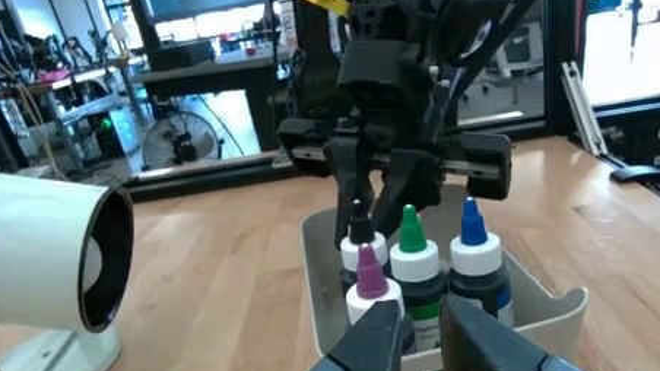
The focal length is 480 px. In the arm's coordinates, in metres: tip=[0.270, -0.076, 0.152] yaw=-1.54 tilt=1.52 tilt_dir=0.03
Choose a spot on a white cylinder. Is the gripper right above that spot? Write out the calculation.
White cylinder: at (9, 227)
Where the gripper would land: below the picture
Gap right in the picture: about -0.242 m
Gap up in the picture: about 0.177 m
Picture right, in the arm's axes = (cos(yaw), sin(yaw)) = (cos(-1.54), sin(-1.54)) = (0.031, -1.000)
Picture up, in the arm's axes = (-sin(yaw), cos(yaw)) = (1.000, 0.031)
Move = gap right * picture right + gap up * picture up = -0.242 * (0.031, -1.000) + 0.177 * (1.000, 0.031) = (0.169, 0.247) m
New position = tip + move = (0.270, -0.076) + (0.169, 0.247) = (0.439, 0.171) m
Length of the move = sqrt(0.169^2 + 0.247^2) = 0.299 m
Lined up (within 0.02 m)? 0.299 >= 0.02, so no
